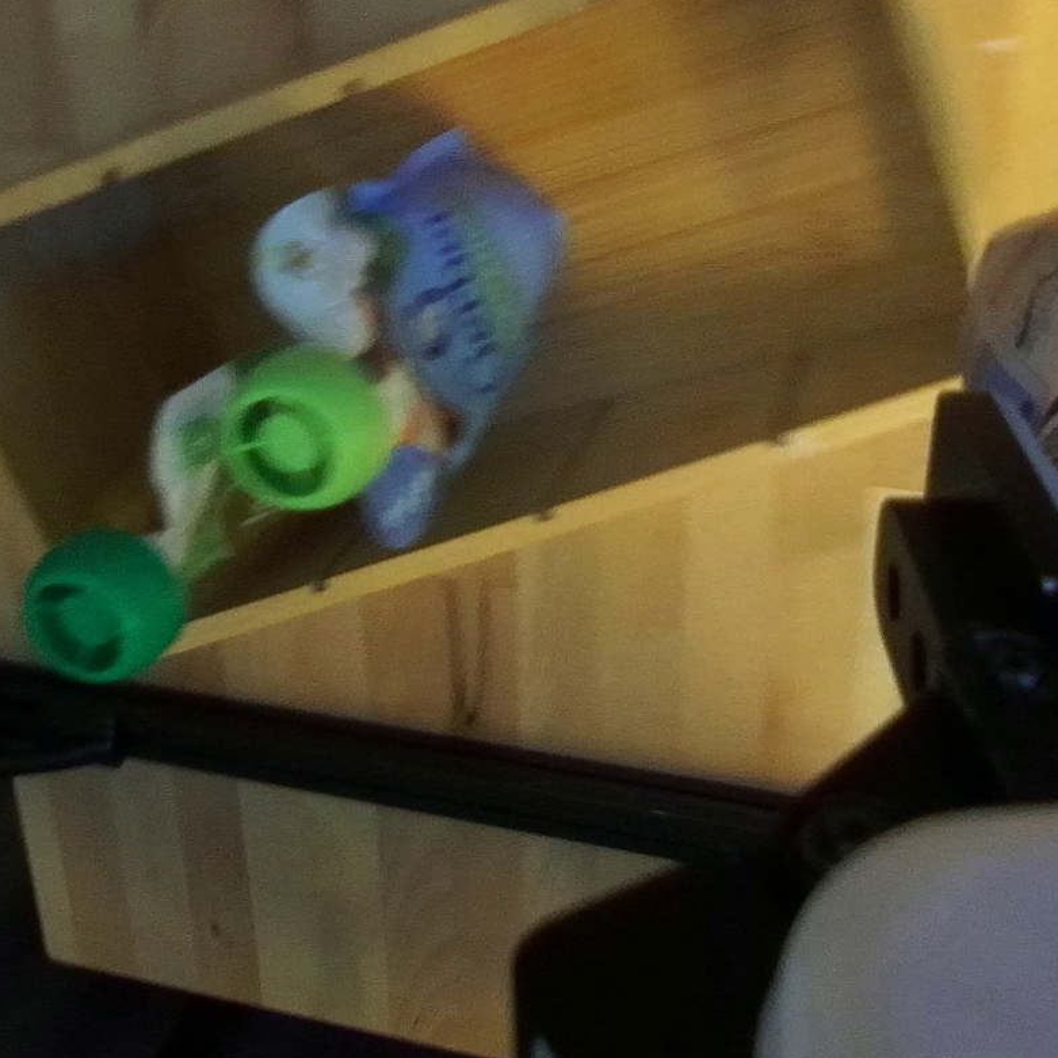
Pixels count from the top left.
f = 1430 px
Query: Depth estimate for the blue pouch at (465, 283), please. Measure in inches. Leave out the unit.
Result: 14
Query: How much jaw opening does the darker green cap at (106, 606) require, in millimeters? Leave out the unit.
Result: 36
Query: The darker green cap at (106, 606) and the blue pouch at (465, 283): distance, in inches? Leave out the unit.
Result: 5
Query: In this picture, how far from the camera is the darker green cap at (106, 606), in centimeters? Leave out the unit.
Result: 30
